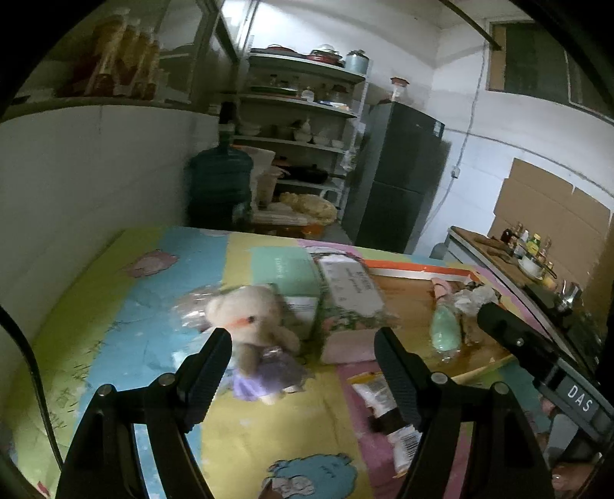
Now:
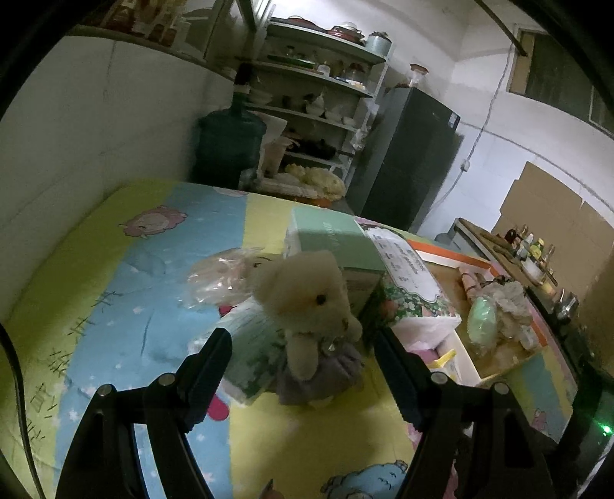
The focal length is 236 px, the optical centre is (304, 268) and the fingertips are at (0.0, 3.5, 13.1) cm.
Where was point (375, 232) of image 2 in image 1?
[328, 259]
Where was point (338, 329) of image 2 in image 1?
[267, 340]
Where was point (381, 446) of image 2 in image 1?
[324, 439]
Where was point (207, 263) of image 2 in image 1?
[188, 297]
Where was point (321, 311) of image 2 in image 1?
[251, 328]
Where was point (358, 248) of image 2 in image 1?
[300, 277]
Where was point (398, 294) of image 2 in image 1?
[334, 312]
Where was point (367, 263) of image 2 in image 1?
[307, 289]
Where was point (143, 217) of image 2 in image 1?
[141, 260]
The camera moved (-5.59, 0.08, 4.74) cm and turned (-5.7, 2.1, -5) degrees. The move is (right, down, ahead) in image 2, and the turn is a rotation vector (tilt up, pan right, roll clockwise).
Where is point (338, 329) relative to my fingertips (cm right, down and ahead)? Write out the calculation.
Same point in image 1: (267, 340)
Lens distortion: small
With the camera's turn undone = (267, 340) rotated by (5.7, -2.1, 5) degrees = (254, 312)
Shift in x = 254 - 338 = -84 px
Pixels from centre = 254 - 304 = -50 px
Depth = (focal length * move right - pixels from centre * move ahead) / shift = (236 * (-5.59) - (-50) * 4.74) / (-84) = (-1319.24 - (-237)) / (-84) = -1082.24 / (-84) = 12.9 cm
Right of the camera = (x - centre x) * depth / focal length = (338 - 304) * 12.9 / 236 = 1.9 cm
Down from the camera = (y - centre y) * depth / focal length = (329 - 268) * 12.9 / 236 = 3.3 cm
Offset = (right, down, depth) - fingertips = (1.9, 3.3, 12.9) - (0.0, 3.5, 13.1) = (1.9, -0.2, -0.2) cm
Between the fingers? yes
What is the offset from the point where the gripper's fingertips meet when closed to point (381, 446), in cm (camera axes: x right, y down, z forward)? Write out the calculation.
Same point in image 1: (324, 439)
Lens distortion: too large to triangulate
Depth by eye ≈ 12.6 cm
Right of the camera ≈ 5.5 cm
Down from the camera ≈ 12.8 cm
Offset = (right, down, depth) - fingertips = (5.5, 12.8, 12.6) - (0.0, 3.5, 13.1) = (5.5, 9.3, -0.5) cm
Between the fingers? no
